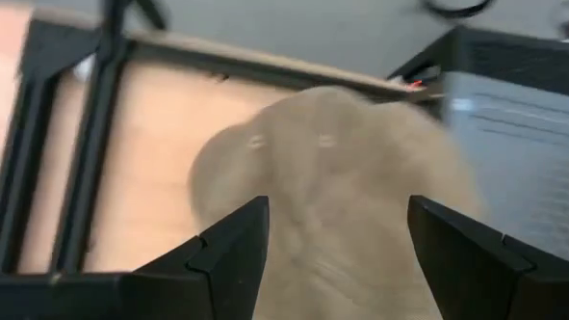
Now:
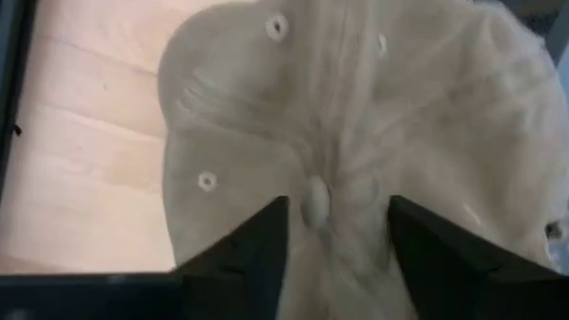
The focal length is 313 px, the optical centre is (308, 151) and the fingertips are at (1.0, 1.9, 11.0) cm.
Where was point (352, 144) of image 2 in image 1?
[317, 203]
